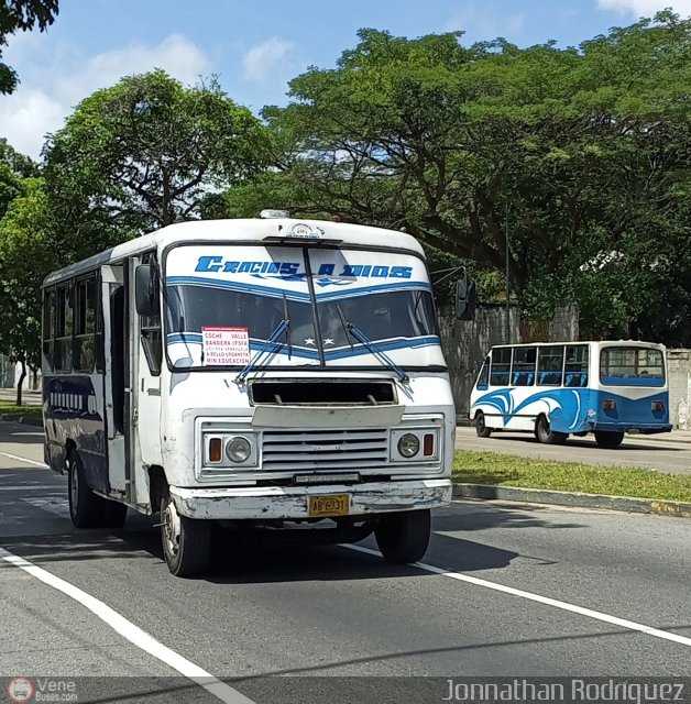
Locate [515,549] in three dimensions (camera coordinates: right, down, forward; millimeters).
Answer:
(1597, 1855, 11039)

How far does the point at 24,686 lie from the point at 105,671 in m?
0.47

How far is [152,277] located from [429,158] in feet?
85.1

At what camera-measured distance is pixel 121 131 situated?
125 feet

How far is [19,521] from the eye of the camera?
13.1 m

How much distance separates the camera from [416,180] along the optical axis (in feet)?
122

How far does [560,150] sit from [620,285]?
7.79m

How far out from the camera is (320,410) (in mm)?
9016

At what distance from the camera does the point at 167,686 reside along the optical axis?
6.19 m

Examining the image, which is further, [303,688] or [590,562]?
[590,562]

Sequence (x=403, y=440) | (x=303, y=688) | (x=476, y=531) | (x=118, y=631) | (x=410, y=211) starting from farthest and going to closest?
(x=410, y=211), (x=476, y=531), (x=403, y=440), (x=118, y=631), (x=303, y=688)

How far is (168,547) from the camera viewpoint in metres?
9.58

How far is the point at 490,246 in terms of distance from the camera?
4047cm

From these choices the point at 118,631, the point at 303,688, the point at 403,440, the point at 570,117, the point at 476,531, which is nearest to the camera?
the point at 303,688

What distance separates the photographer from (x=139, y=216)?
130 feet

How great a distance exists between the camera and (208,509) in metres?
8.77

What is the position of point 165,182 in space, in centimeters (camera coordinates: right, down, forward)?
(-598, -565, 3909)

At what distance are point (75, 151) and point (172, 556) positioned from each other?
30146mm

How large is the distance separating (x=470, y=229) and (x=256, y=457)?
33.2 m

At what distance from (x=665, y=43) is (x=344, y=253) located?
2730 centimetres

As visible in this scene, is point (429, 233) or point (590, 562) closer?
point (590, 562)

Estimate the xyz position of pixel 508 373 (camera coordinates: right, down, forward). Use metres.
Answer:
(4.34, 0.57, 31.19)

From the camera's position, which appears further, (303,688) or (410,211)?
(410,211)
